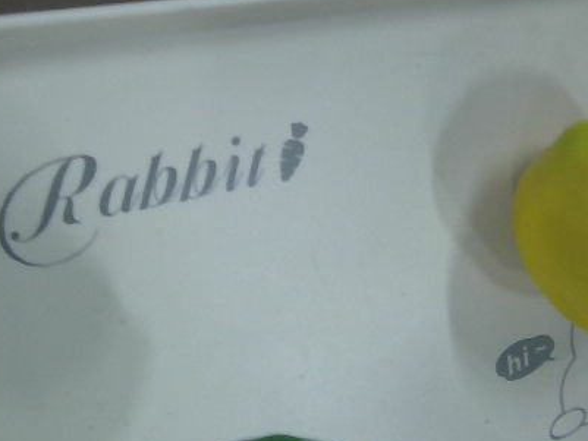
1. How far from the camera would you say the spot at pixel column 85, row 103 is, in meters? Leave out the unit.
0.167
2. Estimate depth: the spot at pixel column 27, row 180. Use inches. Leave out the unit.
6.5
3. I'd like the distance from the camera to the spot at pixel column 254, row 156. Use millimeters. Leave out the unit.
192
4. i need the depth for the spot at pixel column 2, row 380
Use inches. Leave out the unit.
6.8
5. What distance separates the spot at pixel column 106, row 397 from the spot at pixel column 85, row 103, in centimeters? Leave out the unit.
8.2
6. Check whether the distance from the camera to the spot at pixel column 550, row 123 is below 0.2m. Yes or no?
no
